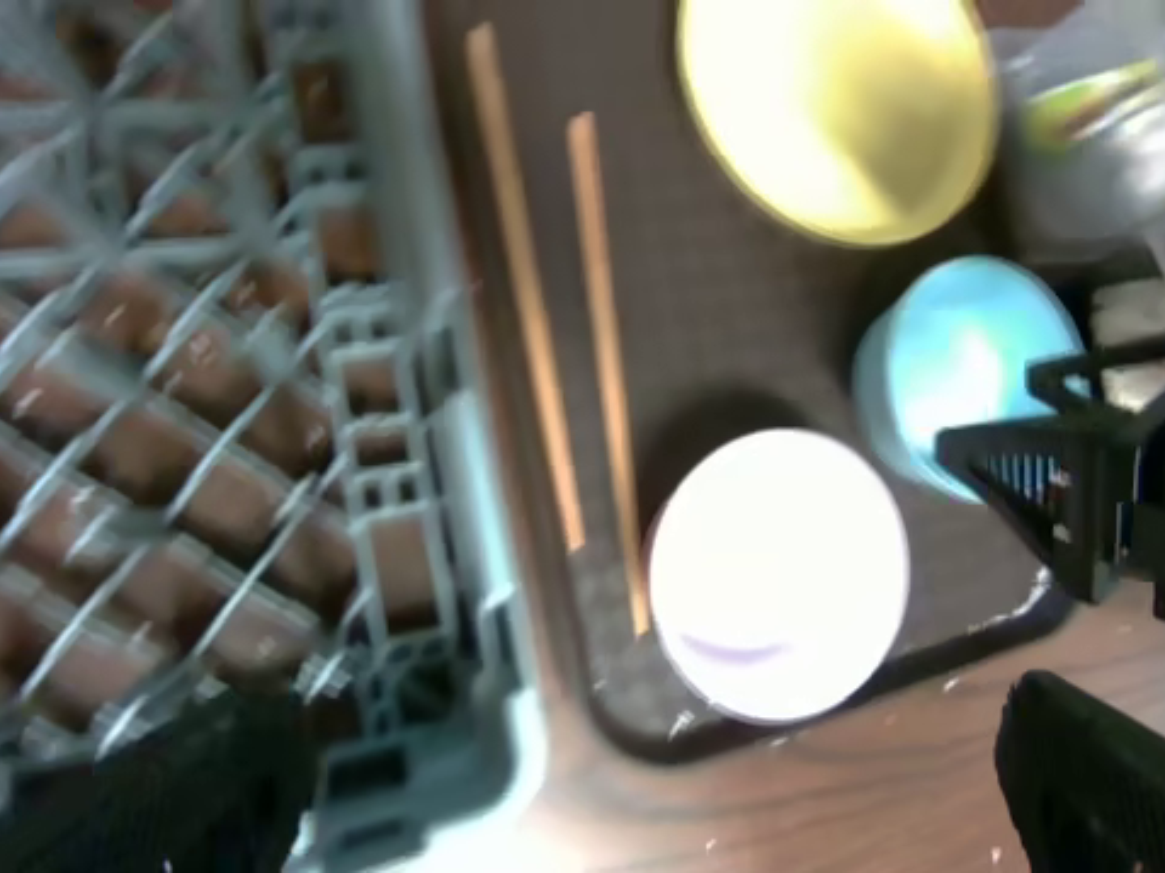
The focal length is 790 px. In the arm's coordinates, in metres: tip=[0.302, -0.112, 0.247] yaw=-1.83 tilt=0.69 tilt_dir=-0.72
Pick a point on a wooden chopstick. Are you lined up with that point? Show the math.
Wooden chopstick: at (581, 124)
Where the gripper would land if lowered vertically: (434, 605)
Offset right in the picture ≈ 0.057 m
Offset up in the picture ≈ 0.220 m
Picture right, in the arm's axes = (cos(yaw), sin(yaw)) = (cos(-1.83), sin(-1.83)) = (-0.256, -0.967)
Picture up, in the arm's axes = (-sin(yaw), cos(yaw)) = (0.967, -0.256)
Move = offset right × picture right + offset up × picture up = 0.057 × (-0.256, -0.967) + 0.220 × (0.967, -0.256) = (0.198, -0.111) m
Goal = tip + move = (0.302, -0.112) + (0.198, -0.111) = (0.500, -0.223) m
Length of the move = √(0.198² + (-0.111)²) = 0.227 m
Lined up (within 0.02 m)? 0.227 ≥ 0.02, so no
